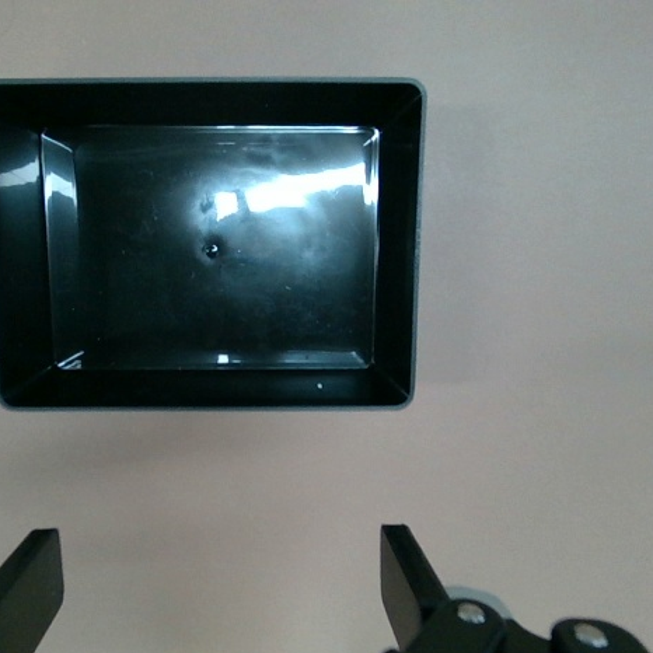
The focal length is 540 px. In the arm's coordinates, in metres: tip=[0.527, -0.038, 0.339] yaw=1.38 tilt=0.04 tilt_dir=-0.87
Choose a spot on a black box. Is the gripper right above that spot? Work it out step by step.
Black box: pixel (16, 252)
Going straight down, the gripper lands at: (250, 348)
Offset right in the image ~ -0.189 m
Offset up in the image ~ 0.090 m
Image right, in the arm's axes = (cos(yaw), sin(yaw)) = (cos(1.38), sin(1.38)) = (0.190, 0.982)
Image up, in the arm's axes = (-sin(yaw), cos(yaw)) = (-0.982, 0.190)
Move = offset right * image right + offset up * image up = -0.189 * (0.190, 0.982) + 0.090 * (-0.982, 0.190) = (-0.124, -0.168) m
Goal = tip + move = (0.527, -0.038) + (-0.124, -0.168) = (0.403, -0.206) m
Length of the move = sqrt((-0.124)**2 + (-0.168)**2) = 0.209 m
Lined up (within 0.02 m)? 0.209 >= 0.02, so no
